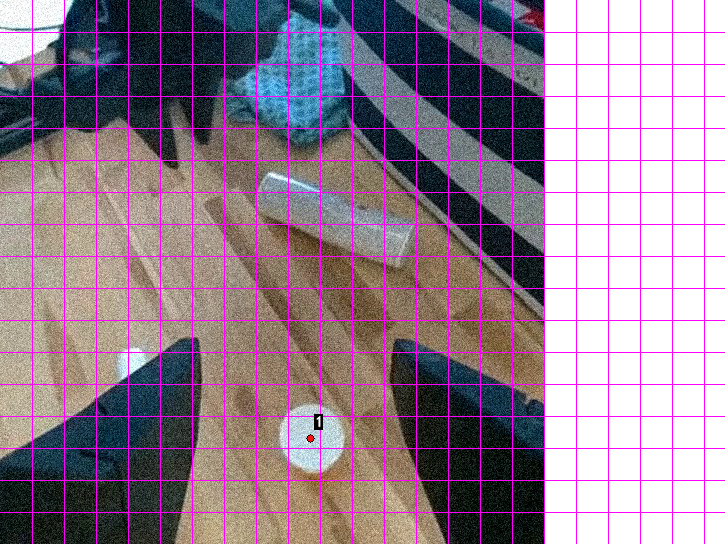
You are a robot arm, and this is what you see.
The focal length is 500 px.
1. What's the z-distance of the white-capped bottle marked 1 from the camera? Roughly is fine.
34 centimeters.
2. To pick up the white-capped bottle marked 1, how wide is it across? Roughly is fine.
5 centimeters.
